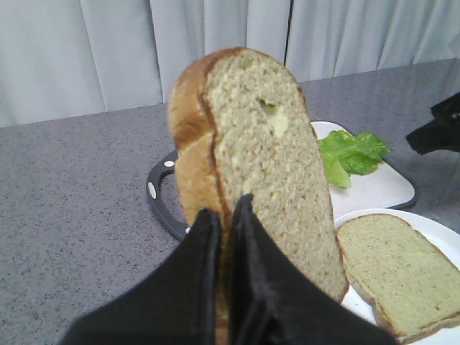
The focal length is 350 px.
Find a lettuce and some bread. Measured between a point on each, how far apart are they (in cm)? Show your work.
Lettuce: pixel (347, 154), depth ≈ 53.4 cm
Bread: pixel (399, 273), depth ≈ 36.1 cm
Difference in the image plane ≈ 12.2 cm
Depth difference = 53.4 - 36.1 = 17.3 cm
Total distance = sqrt(difference in the image plane^2 + depth difference^2) = sqrt(12.2^2 + 17.3^2) = 21.2 cm
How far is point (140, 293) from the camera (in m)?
0.065
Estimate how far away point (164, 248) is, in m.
0.419
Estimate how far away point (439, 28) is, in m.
0.893
